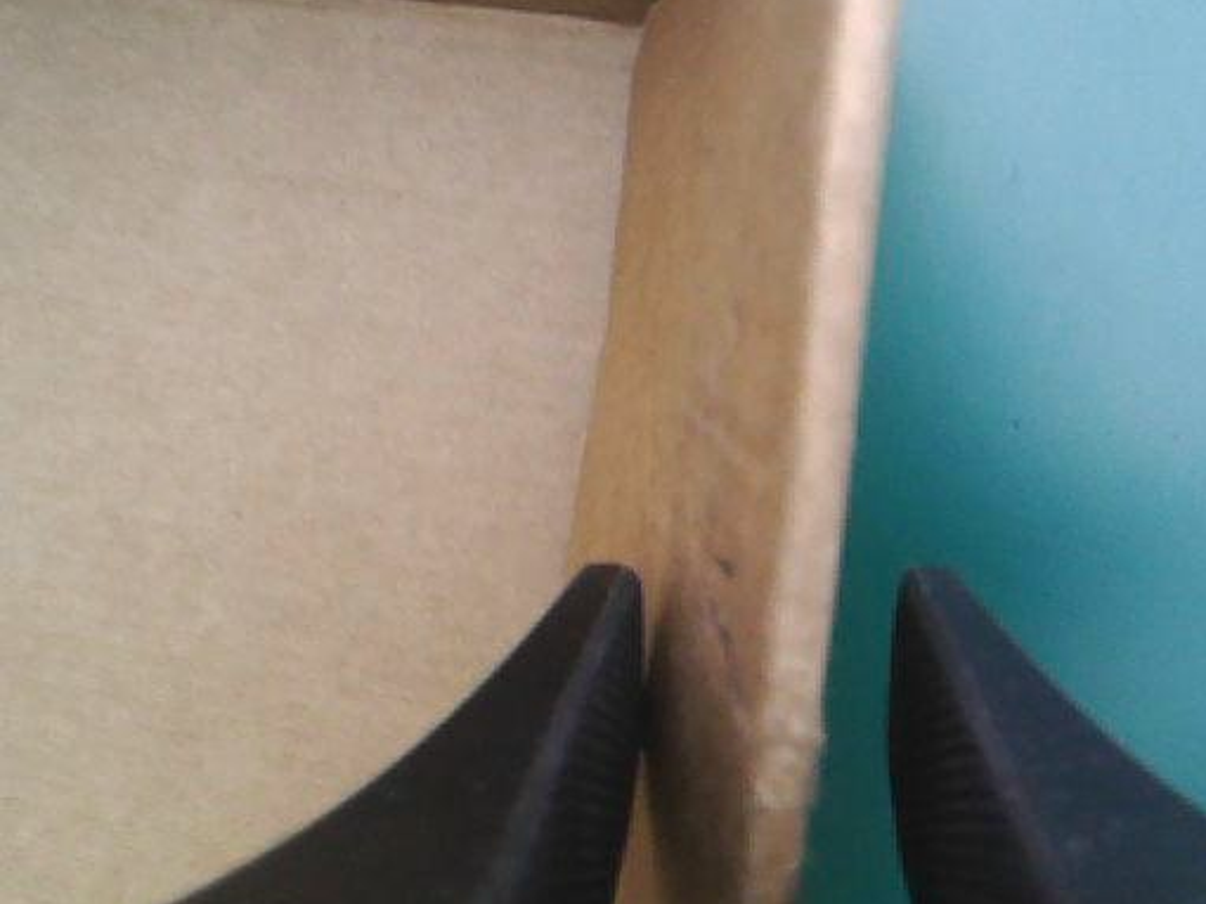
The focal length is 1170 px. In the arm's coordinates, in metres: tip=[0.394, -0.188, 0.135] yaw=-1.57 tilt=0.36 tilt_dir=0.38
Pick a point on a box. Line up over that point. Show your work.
Box: pixel (438, 166)
Where the gripper would land: (767, 649)
Offset right in the picture ≈ -0.060 m
Offset up in the picture ≈ 0.057 m
Picture right, in the arm's axes = (cos(yaw), sin(yaw)) = (cos(-1.57), sin(-1.57)) = (0.001, -1.000)
Picture up, in the arm's axes = (-sin(yaw), cos(yaw)) = (1.000, 0.001)
Move = offset right × picture right + offset up × picture up = -0.060 × (0.001, -1.000) + 0.057 × (1.000, 0.001) = (0.057, 0.060) m
Target = tip + move = (0.394, -0.188) + (0.057, 0.060) = (0.451, -0.128) m
Length of the move = √(0.057² + 0.060²) = 0.083 m
Lined up already (within 0.02 m)? 0.083 ≥ 0.02, so no
